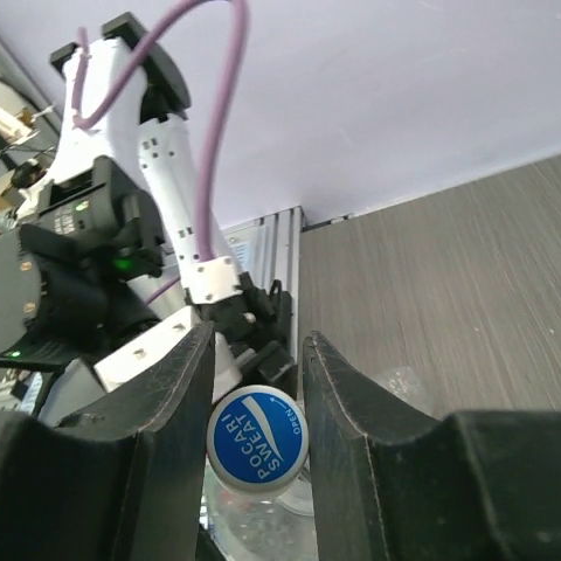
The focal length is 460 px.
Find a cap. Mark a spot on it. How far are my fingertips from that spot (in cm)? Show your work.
Where the fingertips would meet: pixel (258, 335), depth ≈ 14.9 cm
Cap: pixel (258, 437), depth ≈ 12.3 cm
Ahead = object depth - fingertip depth = 12.3 - 14.9 = -2.6 cm
Right of the fingertips ≈ 0.1 cm
Down from the fingertips ≈ 2.4 cm
Total distance = √(ahead² + right² + down²) = √((-2.6)² + 0.1² + 2.4²) = 3.5 cm
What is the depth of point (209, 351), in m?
0.115
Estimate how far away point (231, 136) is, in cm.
74.0
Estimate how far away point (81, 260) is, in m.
0.271
